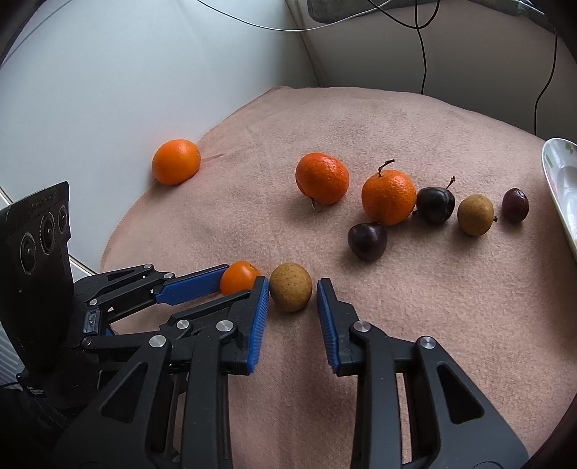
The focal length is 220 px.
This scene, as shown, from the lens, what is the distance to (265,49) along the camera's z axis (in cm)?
33.3

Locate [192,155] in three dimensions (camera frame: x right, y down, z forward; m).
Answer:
(-0.131, -0.097, 0.267)

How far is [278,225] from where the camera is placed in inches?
6.69

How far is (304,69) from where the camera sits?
422 millimetres

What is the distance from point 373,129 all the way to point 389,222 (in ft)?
0.412

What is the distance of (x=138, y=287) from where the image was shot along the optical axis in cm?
12.1

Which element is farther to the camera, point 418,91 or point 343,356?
point 418,91

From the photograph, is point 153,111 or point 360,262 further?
point 153,111

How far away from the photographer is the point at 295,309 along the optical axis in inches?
4.69

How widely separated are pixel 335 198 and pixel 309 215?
23 mm

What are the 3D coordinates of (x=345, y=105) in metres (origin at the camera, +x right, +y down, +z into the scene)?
(0.072, -0.158, 0.251)

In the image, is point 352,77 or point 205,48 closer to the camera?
point 205,48

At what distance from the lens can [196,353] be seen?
0.200 ft

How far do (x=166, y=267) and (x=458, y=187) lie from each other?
262 mm

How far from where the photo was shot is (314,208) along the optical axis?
0.169 metres

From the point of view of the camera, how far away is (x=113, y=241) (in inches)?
10.19

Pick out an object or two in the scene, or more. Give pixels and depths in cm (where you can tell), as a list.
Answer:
- reddish cherry (515, 205)
- tan longan (290, 287): 11.6 cm

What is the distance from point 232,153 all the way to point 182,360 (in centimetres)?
25.9
